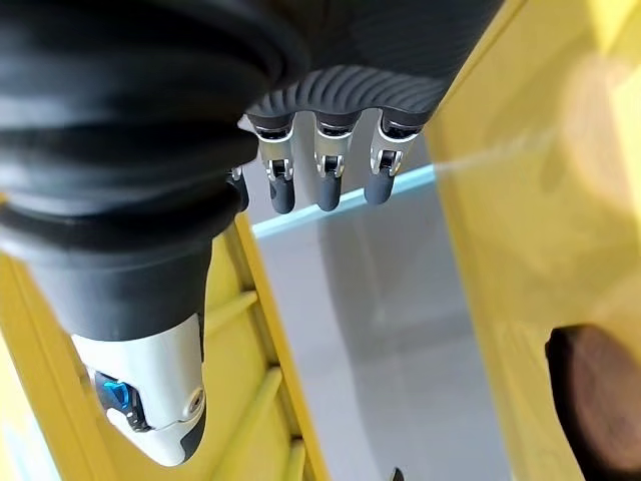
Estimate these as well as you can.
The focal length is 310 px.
I'm trying to figure out if the spot at (604, 51) or the spot at (179, 231) is closer to the camera. Which?
the spot at (179, 231)
What's the distance from my viewpoint to the spot at (28, 147)? A rough figure will do.
5 cm
Which one is more in the foreground, the spot at (616, 207) or the spot at (207, 258)?
the spot at (207, 258)
depth from camera for the spot at (317, 86)
A rough figure will do.
8 cm
